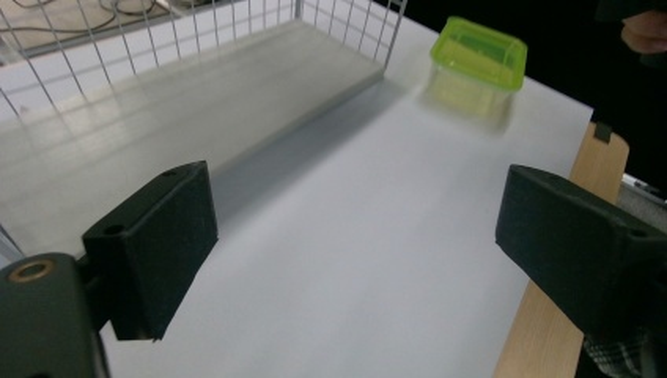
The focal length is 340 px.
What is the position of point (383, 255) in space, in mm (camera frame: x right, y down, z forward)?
(40, 53, 269)

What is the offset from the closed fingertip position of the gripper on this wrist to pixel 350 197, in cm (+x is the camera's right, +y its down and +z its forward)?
(0.5, 0.2, 19.0)

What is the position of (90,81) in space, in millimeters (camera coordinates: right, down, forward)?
(-231, -102, 323)

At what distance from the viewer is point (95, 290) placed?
0.06m

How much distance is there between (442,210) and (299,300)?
0.15m

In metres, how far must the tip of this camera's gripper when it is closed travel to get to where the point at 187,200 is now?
0.05

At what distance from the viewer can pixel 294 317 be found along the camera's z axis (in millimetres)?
227

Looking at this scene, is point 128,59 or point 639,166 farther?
point 639,166

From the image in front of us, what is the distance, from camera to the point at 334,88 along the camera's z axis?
377mm

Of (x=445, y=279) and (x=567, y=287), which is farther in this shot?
(x=445, y=279)

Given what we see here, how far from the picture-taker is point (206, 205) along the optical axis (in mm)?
93

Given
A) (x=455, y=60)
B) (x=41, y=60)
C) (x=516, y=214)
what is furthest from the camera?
(x=455, y=60)

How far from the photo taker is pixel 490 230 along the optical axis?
11.98 inches

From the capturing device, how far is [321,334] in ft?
0.73

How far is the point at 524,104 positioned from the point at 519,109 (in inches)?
0.65

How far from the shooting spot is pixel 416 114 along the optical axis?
0.40 m

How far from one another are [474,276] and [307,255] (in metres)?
0.13

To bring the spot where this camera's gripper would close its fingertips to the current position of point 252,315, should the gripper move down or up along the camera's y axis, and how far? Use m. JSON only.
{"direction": "down", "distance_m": 0.077}

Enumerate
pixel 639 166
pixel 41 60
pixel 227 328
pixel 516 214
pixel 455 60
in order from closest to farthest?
pixel 516 214, pixel 227 328, pixel 41 60, pixel 455 60, pixel 639 166

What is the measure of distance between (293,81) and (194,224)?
1.032 feet

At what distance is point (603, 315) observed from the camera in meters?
0.07

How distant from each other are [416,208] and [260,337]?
0.558 ft

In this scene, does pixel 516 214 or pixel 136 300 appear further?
pixel 516 214

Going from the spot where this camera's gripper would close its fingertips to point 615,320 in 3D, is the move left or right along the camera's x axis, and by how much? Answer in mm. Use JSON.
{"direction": "right", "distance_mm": 48}

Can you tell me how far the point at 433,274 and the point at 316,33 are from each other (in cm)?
34.7

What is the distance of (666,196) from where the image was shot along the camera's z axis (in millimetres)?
1179

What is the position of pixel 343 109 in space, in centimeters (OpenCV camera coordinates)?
(1.3, -8.8, 38.0)
